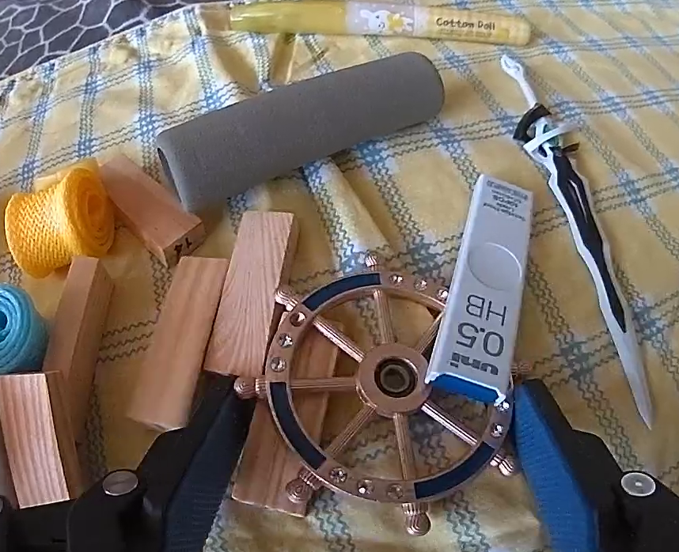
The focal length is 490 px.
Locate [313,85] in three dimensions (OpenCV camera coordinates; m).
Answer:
(-0.009, -0.062, 0.152)

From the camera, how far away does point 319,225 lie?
0.151m

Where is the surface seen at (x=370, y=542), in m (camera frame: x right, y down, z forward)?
(0.006, 0.062, 0.101)

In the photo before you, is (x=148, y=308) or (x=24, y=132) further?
(x=24, y=132)

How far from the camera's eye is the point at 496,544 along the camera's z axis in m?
0.096

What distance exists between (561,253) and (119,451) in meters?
0.143

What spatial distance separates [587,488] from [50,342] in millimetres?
130

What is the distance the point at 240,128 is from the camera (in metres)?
0.140

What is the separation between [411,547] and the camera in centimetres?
10.0

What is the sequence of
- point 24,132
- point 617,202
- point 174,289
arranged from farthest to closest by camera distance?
point 24,132 > point 617,202 > point 174,289

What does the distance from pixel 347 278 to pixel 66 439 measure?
83mm

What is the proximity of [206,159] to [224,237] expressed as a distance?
27 mm

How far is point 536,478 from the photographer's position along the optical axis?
0.091 m

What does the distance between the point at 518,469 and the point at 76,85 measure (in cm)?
24.7

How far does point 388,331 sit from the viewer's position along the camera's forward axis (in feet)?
0.399

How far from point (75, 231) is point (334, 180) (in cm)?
8.3

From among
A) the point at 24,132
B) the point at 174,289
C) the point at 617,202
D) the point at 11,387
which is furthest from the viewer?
the point at 24,132

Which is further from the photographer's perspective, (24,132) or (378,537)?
(24,132)

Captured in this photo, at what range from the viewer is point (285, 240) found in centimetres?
14.0

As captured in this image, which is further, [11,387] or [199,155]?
[199,155]

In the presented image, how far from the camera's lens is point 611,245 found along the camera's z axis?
0.476ft

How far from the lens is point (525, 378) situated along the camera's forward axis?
122 millimetres

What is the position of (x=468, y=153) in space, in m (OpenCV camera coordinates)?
(0.046, -0.044, 0.169)
